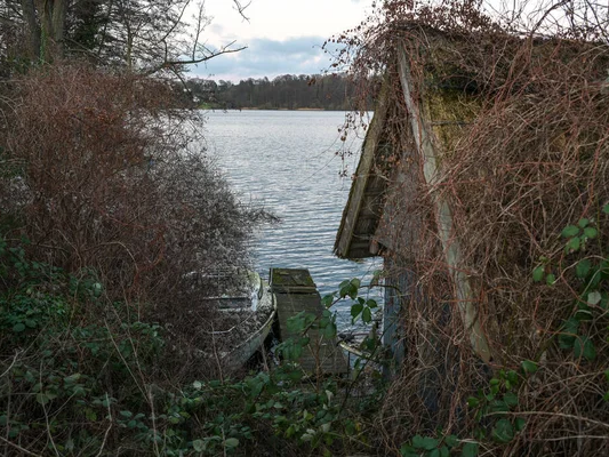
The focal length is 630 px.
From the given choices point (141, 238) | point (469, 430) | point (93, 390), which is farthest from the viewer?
point (141, 238)

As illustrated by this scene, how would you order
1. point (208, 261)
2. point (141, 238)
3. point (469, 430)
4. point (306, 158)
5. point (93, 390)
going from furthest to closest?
point (306, 158) → point (208, 261) → point (141, 238) → point (93, 390) → point (469, 430)

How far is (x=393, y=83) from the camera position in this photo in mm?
5302

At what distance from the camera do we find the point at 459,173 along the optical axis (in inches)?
157

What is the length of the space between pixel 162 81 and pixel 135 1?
679 centimetres

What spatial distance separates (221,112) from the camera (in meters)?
25.5

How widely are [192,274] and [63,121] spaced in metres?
3.73

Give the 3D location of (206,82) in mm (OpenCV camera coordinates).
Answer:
(-3238, -4797, 20718)

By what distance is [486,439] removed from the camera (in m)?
3.77

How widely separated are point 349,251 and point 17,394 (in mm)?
3720

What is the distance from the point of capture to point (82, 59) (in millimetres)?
15405

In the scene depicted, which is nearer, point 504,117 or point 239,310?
point 504,117

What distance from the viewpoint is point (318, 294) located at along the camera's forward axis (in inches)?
682

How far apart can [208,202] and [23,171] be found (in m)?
7.64

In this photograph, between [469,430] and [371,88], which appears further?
[371,88]

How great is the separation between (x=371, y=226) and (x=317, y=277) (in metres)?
14.2

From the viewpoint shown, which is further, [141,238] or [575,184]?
[141,238]

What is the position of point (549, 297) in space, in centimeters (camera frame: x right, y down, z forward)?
(131, 37, 341)

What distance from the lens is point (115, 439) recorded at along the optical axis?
465cm

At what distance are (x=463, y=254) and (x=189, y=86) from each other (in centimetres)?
1724

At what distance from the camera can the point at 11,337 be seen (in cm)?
593

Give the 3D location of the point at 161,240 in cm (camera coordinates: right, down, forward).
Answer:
(-215, 18, 946)

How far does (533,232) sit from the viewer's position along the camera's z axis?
3.62 meters
